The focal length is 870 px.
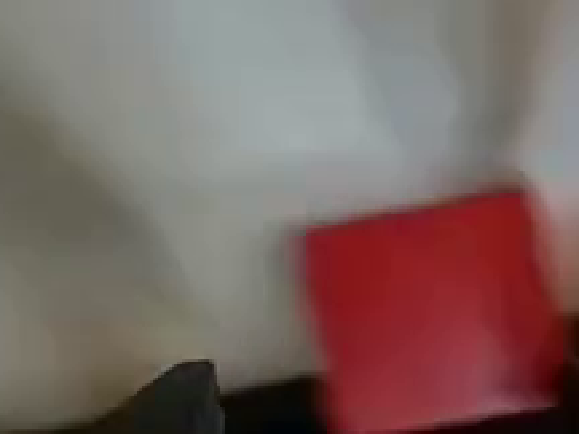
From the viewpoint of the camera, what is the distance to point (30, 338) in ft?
0.425

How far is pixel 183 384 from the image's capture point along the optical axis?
0.099 m

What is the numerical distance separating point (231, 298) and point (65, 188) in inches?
1.32

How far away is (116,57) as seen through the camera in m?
0.085

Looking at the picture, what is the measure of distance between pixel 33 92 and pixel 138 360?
0.061 meters

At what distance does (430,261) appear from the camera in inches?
4.37

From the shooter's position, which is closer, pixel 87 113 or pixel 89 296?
pixel 87 113

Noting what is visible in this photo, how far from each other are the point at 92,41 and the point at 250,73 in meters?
0.016

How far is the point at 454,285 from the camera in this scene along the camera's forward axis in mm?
111

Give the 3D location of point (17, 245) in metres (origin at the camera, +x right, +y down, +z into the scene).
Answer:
(-0.033, 0.004, 0.109)

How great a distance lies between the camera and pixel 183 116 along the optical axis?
93 millimetres

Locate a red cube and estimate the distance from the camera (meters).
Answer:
(432,309), 0.111 meters

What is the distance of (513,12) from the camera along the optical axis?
0.085m

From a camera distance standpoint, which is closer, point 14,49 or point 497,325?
point 14,49

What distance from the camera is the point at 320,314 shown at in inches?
4.47

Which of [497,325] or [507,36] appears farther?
[497,325]

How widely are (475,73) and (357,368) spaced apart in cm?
4.2

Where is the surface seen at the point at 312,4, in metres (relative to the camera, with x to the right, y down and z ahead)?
(0.002, -0.020, 0.082)
